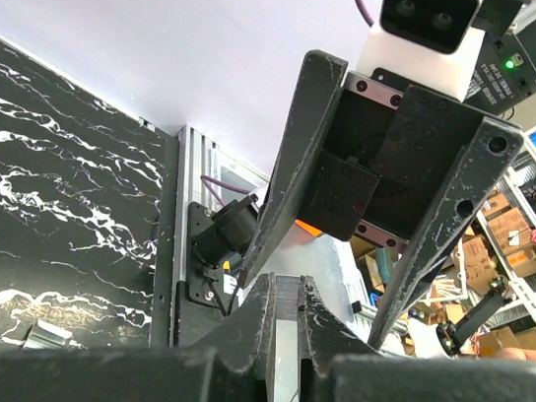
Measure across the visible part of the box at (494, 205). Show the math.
Physical size ≈ 22.2 cm
Opposite edges: (482, 212), (506, 200)
Size in the image = sqrt((506 - 482)^2 + (212 - 200)^2) = 27 px
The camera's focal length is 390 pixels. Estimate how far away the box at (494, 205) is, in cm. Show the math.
Distance from the camera = focal length * physical size / size in the image = 390 * 22.2 / 27 = 320.7 cm
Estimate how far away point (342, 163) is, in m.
0.219
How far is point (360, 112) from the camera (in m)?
0.210
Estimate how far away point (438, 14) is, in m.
0.176
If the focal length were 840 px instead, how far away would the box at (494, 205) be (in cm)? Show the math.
Distance from the camera = focal length * physical size / size in the image = 840 * 22.2 / 27 = 690.7 cm
